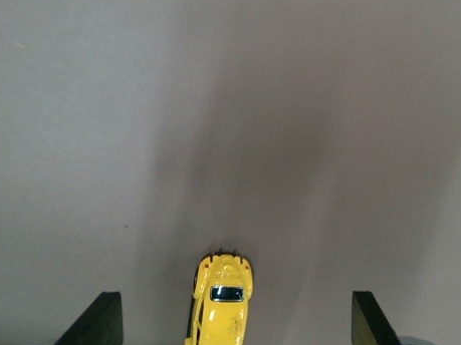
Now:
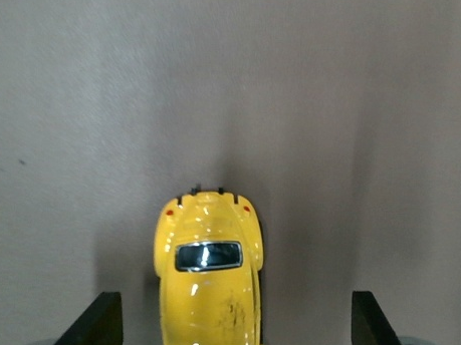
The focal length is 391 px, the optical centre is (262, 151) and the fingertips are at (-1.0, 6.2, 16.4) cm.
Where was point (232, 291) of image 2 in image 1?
[237, 313]
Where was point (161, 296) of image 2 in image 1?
[195, 309]
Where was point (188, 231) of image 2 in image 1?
[216, 278]
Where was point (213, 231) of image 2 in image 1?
[229, 280]
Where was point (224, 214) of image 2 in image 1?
[235, 270]
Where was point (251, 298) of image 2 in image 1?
[244, 318]
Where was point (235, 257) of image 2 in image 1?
[240, 296]
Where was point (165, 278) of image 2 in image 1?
[201, 302]
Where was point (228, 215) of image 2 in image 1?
[237, 271]
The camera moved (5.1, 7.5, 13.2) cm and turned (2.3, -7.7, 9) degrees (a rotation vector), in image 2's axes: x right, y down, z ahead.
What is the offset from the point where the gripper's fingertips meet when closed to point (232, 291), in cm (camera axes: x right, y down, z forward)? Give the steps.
Match in image 1: (237, 313)
Lens distortion: small
With the camera's turn undone = (237, 313) rotated by (-2.3, 7.7, -9) degrees = (317, 330)
Parallax in x = 317 - 232 = 85 px
Pixels from centre = 317 - 262 = 55 px
Depth = (focal length · move right - pixels from centre · move ahead) / parallax = (391 · 5.1 - 55 · 13.2) / 85 = (1994.1 - 726) / 85 = 1268.1 / 85 = 14.9 cm
Right of the camera = (x - centre x) · depth / focal length = (232 - 262) · 14.9 / 391 = -1.1 cm
Down from the camera = (y - centre y) · depth / focal length = (291 - 151) · 14.9 / 391 = 5.3 cm
Offset = (right, down, depth) - fingertips = (-1.1, 5.3, 14.9) - (-1.0, 6.2, 16.4) = (-0.1, -0.9, -1.5) cm
Between the fingers? maybe
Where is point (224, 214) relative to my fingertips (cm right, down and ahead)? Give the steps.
Match in image 1: (235, 270)
Lens distortion: small
With the camera's turn undone = (235, 270) rotated by (-2.3, 7.7, -9) degrees = (308, 286)
Parallax in x = 308 - 224 = 84 px
Pixels from centre = 308 - 262 = 46 px
Depth = (focal length · move right - pixels from centre · move ahead) / parallax = (391 · 5.1 - 46 · 13.2) / 84 = (1994.1 - 607.2) / 84 = 1386.9 / 84 = 16.5 cm
Right of the camera = (x - centre x) · depth / focal length = (224 - 262) · 16.5 / 391 = -1.6 cm
Down from the camera = (y - centre y) · depth / focal length = (214 - 151) · 16.5 / 391 = 2.7 cm
Offset = (right, down, depth) - fingertips = (-1.6, 2.7, 16.5) - (-1.0, 6.2, 16.4) = (-0.6, -3.5, 0.1) cm
Between the fingers? no
